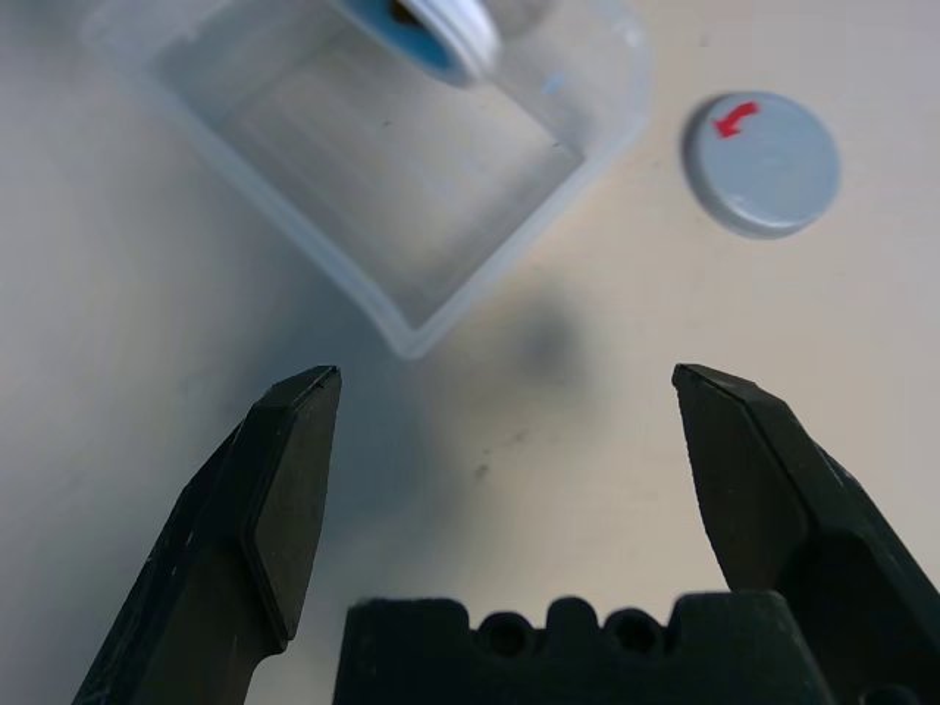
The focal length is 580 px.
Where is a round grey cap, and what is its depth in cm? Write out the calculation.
Pixel: (763, 163)
Endpoints: (760, 91), (760, 237)
Size in the image = 237 - 91 = 146 px
Actual size ≈ 4.9 cm
Depth = focal length · actual size / size in the image = 580 · 4.9 / 146 = 19.5 cm
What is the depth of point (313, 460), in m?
0.107
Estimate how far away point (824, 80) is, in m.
0.205
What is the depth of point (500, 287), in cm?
18.0
